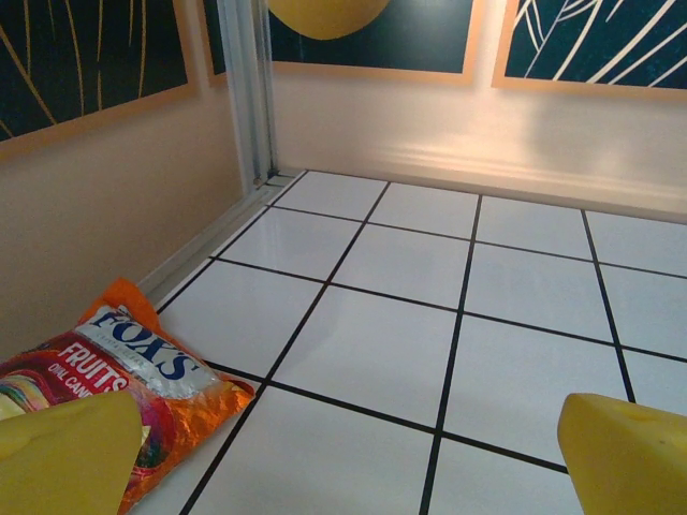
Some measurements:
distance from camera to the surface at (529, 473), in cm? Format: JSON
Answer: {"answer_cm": 20.1}
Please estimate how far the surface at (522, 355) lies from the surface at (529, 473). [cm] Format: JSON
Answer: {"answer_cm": 7.9}
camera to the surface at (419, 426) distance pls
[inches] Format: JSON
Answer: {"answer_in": 8.8}
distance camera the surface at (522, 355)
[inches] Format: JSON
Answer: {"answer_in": 10.4}
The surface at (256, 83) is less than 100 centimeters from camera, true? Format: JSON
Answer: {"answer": true}
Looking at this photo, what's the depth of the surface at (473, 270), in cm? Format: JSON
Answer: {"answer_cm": 34.1}
